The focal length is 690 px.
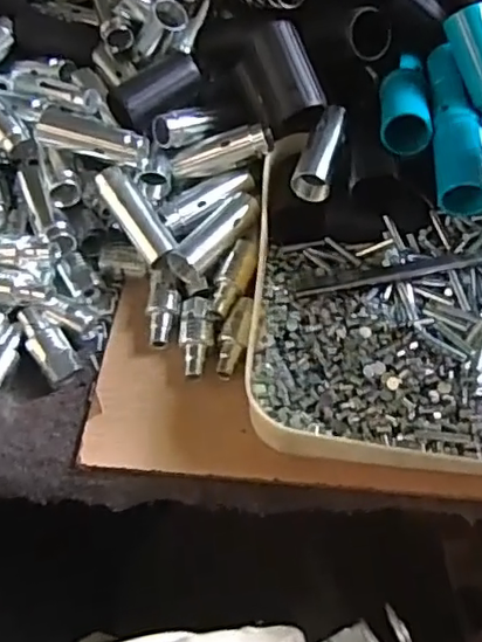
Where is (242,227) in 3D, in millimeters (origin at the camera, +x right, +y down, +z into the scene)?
(1, -60, 434)

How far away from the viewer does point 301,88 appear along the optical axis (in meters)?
0.416

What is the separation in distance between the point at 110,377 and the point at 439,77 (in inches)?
10.84

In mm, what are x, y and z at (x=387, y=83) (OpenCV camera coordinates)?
(94, -152, 423)

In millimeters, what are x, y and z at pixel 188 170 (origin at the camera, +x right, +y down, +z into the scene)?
(-35, -102, 458)

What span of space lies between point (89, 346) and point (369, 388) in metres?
0.177

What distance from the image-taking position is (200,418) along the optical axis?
401 millimetres

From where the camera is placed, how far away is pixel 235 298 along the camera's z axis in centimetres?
42.1

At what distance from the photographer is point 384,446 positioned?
0.355 metres

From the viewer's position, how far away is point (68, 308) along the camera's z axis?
43.6cm

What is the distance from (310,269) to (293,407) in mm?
101

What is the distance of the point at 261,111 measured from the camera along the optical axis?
45.1 cm

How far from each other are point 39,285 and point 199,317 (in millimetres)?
98

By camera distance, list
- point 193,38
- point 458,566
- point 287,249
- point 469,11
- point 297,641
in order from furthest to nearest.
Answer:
point 458,566, point 193,38, point 287,249, point 469,11, point 297,641

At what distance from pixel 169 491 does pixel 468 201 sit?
233 millimetres

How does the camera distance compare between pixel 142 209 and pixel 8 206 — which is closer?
pixel 142 209

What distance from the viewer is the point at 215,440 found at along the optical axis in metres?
0.395

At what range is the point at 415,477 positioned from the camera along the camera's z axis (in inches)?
15.14

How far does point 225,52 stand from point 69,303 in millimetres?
215

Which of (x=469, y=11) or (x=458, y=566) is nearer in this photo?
(x=469, y=11)

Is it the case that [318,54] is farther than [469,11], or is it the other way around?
[318,54]

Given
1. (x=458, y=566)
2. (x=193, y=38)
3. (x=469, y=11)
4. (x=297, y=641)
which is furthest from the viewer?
(x=458, y=566)

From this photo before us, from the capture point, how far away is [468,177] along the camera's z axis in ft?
1.202
